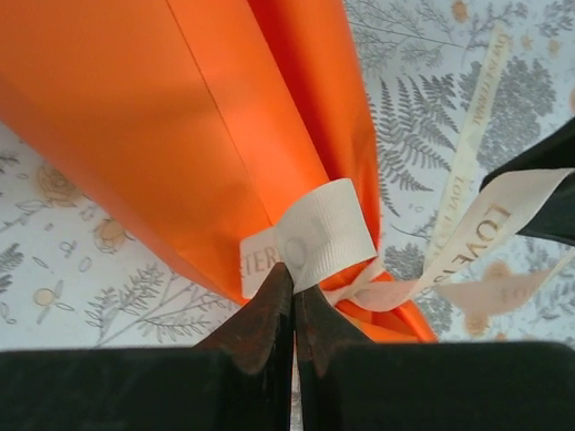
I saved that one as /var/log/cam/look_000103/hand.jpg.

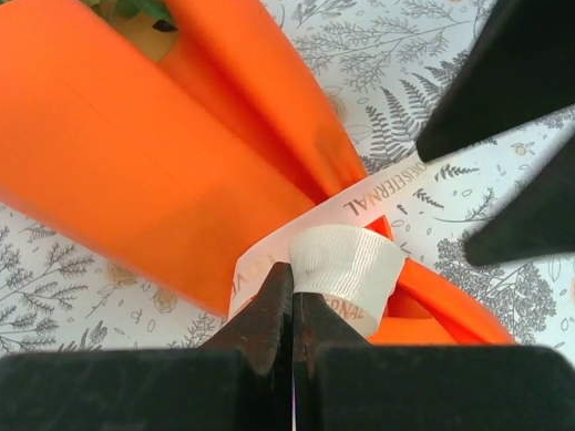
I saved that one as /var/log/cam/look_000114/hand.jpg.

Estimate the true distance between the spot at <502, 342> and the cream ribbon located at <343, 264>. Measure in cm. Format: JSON {"result_cm": 16.1}
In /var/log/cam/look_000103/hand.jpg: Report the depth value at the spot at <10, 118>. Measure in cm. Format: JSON {"result_cm": 18.6}
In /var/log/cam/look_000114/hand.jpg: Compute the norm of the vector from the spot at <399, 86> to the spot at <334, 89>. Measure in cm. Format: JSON {"result_cm": 5.4}
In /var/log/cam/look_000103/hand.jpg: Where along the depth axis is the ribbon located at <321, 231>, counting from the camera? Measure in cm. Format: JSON {"result_cm": 12.1}
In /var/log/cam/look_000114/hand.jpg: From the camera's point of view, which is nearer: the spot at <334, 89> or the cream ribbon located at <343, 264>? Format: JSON {"result": "cream ribbon located at <343, 264>"}
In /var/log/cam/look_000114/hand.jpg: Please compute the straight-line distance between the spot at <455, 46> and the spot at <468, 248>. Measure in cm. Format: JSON {"result_cm": 29.1}
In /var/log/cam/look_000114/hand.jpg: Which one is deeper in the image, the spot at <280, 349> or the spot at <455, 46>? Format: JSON {"result": "spot at <455, 46>"}
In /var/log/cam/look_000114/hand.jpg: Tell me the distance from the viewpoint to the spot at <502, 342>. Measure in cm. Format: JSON {"result_cm": 23.3}
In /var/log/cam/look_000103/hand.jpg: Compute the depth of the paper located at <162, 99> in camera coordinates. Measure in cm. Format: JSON {"result_cm": 17.6}
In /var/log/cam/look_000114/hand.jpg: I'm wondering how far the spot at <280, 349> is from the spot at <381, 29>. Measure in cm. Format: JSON {"result_cm": 35.9}
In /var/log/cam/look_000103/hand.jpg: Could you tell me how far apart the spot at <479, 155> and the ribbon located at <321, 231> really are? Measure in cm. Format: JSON {"result_cm": 32.1}
